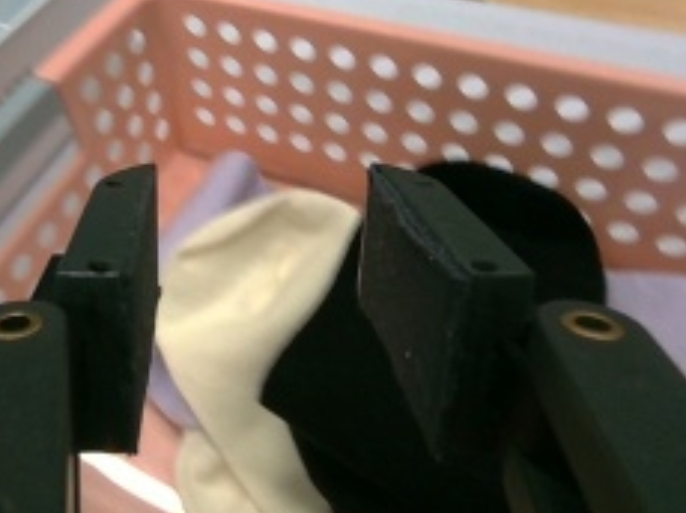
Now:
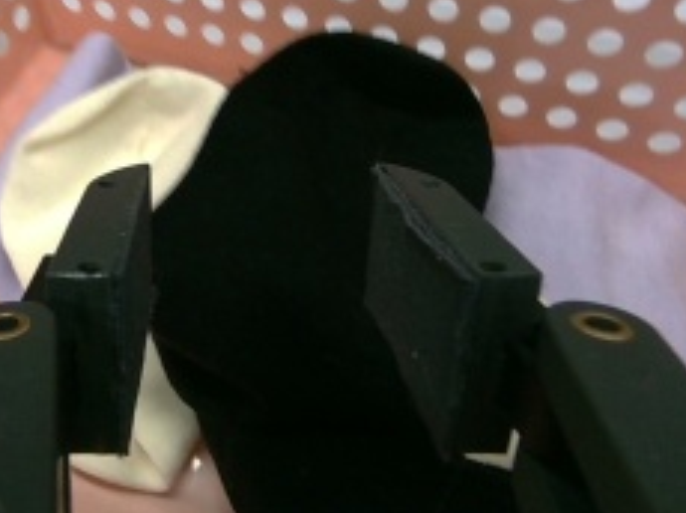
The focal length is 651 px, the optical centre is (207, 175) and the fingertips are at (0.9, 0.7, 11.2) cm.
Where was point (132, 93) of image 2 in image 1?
[275, 212]
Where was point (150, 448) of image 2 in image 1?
out of view
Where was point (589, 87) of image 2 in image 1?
out of view
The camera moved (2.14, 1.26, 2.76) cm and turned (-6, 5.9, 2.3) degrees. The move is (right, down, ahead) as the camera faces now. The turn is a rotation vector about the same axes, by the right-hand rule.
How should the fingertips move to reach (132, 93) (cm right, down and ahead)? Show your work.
In image 1: (275, 212)
Lens distortion: small
Corrected for the turn = (275, 212) rotated by (6, -5.9, -2.3) degrees = (208, 142)
Parallax in x = 208 − 132 = 76 px
Pixels from centre = 208 − 207 = 1 px
Depth = (focal length × move right − pixels from centre × move ahead) / parallax = (651 × 2.14 − 1 × 2.76) / 76 = (1393.14 − 2.76) / 76 = 1390.38 / 76 = 18.3 cm
Right of the camera = (x − centre x) × depth / focal length = (132 − 207) × 18.3 / 651 = -2.1 cm
Down from the camera = (y − centre y) × depth / focal length = (93 − 175) × 18.3 / 651 = -2.3 cm
From the fingertips = (right, down, depth) − fingertips = (-2.1, -2.3, 18.3) − (0.9, 0.7, 11.2) = (-3.0, -3.0, 7.1) cm
Between the fingers? no
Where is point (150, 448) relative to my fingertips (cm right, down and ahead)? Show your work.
In image 1: out of view, so can't triangulate
Depth by eye ≈ 16.4 cm
Right of the camera = (x − centre x) × depth / focal length = (150 − 207) × 16.4 / 651 = -1.4 cm
Down from the camera = (y − centre y) × depth / focal length = (448 − 175) × 16.4 / 651 = 6.9 cm
From the fingertips = (right, down, depth) − fingertips = (-1.4, 6.9, 16.4) − (0.9, 0.7, 11.2) = (-2.3, 6.2, 5.2) cm
Between the fingers? no
